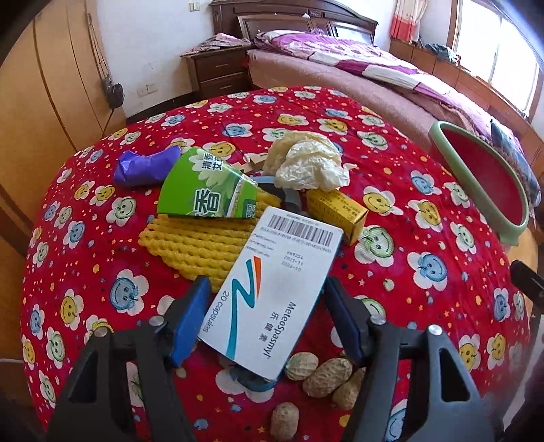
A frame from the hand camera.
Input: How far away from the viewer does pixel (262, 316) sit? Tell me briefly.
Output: Roughly 4 inches.
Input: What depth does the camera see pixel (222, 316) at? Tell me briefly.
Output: Close to 4 inches.
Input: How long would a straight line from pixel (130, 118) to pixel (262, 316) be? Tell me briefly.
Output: 79 inches
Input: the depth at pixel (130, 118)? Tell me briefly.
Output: Close to 53 inches.
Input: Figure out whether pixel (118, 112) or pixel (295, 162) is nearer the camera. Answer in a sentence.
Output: Pixel (295, 162) is the nearer one.
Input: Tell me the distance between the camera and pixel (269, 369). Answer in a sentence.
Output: I'd estimate 3 inches.
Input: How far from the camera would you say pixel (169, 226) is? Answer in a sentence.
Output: I'd say 5 inches.
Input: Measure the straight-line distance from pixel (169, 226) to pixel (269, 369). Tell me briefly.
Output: About 4 inches apart.
